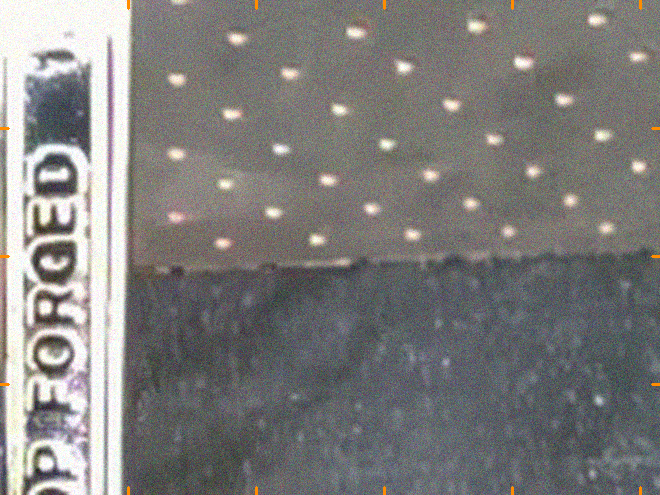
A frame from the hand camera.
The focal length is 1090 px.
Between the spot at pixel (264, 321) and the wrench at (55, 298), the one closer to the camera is the wrench at (55, 298).
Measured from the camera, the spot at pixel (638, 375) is 32.0 cm away.
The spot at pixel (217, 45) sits 24.7 cm from the camera.
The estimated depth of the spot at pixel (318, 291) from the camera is 31.9 cm.
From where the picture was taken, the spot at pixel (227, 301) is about 31.3 cm away.
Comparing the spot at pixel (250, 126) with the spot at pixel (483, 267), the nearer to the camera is the spot at pixel (250, 126).
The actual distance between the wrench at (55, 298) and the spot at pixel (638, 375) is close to 26.5 cm.
